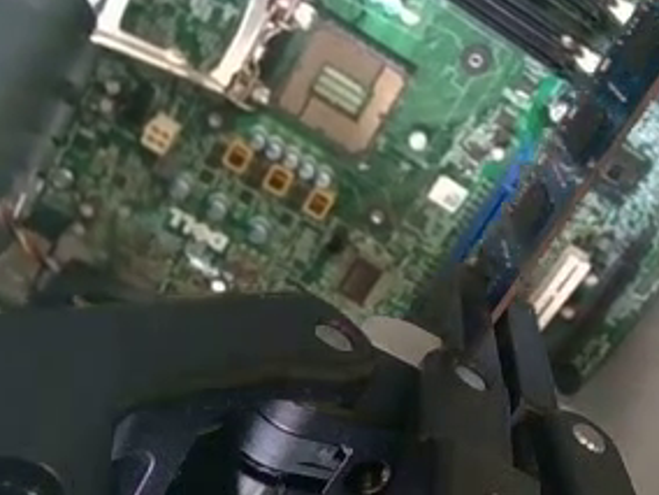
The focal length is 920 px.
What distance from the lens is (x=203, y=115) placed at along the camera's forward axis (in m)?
0.38

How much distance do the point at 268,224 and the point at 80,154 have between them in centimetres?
8.0

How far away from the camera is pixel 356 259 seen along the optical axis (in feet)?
1.29

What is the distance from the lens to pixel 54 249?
1.260ft

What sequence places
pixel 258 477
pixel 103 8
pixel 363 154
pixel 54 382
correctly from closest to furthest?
pixel 54 382
pixel 258 477
pixel 103 8
pixel 363 154

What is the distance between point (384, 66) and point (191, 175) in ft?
0.30

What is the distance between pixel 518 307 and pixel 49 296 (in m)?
0.22

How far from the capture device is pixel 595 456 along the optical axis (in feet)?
0.38

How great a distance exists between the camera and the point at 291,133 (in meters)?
0.38

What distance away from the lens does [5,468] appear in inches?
2.94

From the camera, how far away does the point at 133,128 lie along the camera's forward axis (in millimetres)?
386

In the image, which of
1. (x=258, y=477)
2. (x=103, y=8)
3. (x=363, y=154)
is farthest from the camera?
(x=363, y=154)

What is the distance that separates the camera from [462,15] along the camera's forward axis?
35.1 cm

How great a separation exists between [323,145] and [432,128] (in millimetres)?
44

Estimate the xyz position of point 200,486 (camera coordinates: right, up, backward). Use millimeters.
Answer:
(-14, -27, -102)

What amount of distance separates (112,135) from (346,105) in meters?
0.10

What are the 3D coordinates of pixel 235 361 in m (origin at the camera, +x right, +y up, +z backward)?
(-0.010, -0.012, -0.101)

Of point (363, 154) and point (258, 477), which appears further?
point (363, 154)

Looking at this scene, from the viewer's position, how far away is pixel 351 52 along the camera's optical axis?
359 mm

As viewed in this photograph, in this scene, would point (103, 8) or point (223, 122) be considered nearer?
point (103, 8)

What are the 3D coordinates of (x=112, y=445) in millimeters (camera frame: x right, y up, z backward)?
(-19, -17, -81)

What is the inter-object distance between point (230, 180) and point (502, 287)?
0.25 meters

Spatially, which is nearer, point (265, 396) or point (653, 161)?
point (265, 396)
